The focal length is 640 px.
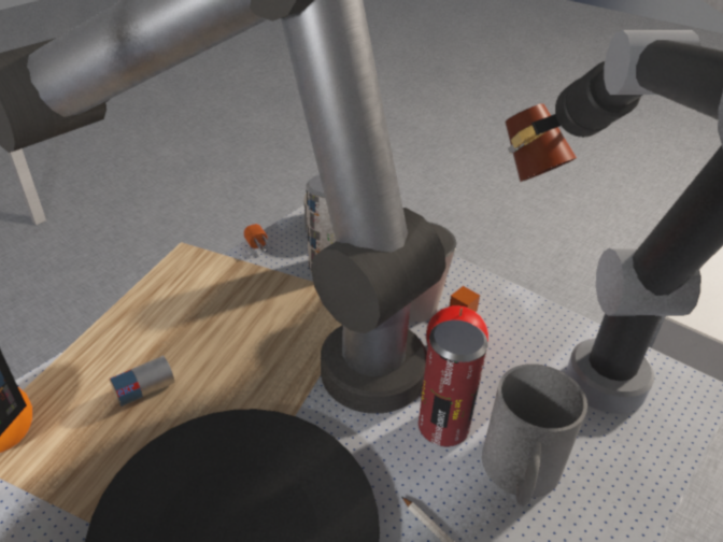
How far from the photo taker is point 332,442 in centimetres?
63.3

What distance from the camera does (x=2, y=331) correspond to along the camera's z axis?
200.5 centimetres

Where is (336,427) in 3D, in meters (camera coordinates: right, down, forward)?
(-0.027, 0.163, 0.672)

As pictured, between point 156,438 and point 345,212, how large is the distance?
0.293 metres

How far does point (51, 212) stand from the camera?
2527mm

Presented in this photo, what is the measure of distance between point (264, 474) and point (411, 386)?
0.175m

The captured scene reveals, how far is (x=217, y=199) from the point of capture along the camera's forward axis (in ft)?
8.622

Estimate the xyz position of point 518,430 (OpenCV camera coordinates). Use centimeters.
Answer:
(13.6, 13.9, 56.7)

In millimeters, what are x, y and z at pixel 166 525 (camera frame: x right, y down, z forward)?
(-177, 231, 576)

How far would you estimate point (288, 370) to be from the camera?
28.74 inches

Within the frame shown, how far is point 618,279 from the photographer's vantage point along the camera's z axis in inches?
24.14

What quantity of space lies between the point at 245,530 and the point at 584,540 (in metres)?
0.304

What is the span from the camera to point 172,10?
522 millimetres

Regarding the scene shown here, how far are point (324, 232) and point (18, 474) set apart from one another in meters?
0.426

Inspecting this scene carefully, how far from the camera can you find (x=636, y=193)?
2.739 meters

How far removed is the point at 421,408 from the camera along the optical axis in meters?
0.650
